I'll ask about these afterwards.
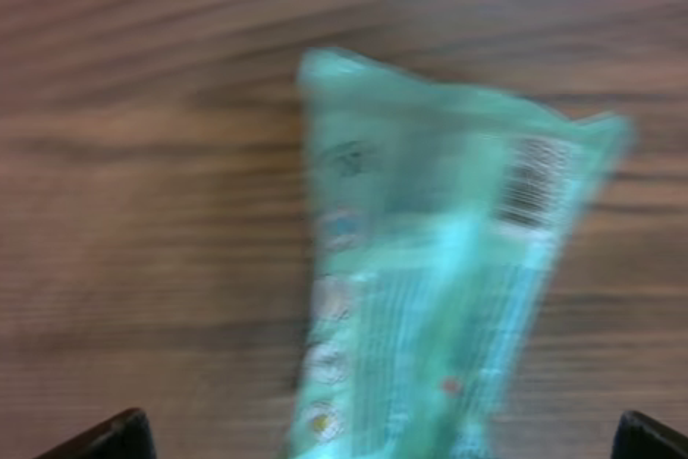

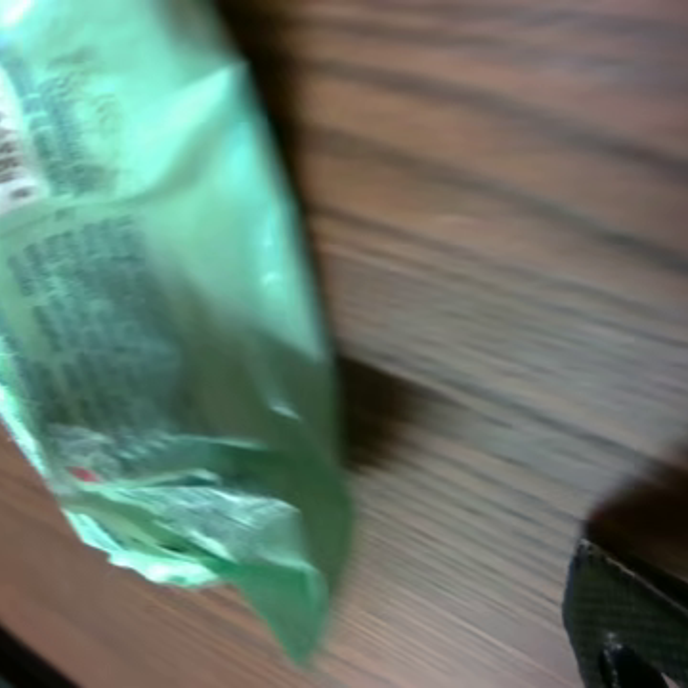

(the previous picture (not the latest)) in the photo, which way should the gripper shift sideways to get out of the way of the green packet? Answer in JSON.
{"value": "left"}
